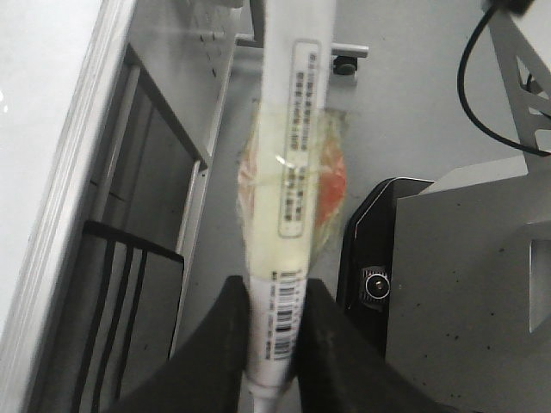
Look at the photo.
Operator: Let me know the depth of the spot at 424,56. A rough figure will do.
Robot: 120 centimeters
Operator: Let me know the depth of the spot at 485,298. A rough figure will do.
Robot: 56 centimeters
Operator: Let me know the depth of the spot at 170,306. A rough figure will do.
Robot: 57 centimeters
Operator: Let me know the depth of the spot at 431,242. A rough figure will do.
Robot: 71 centimeters
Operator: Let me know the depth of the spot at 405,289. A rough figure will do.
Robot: 78 centimeters
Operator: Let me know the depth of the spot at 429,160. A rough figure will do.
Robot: 112 centimeters
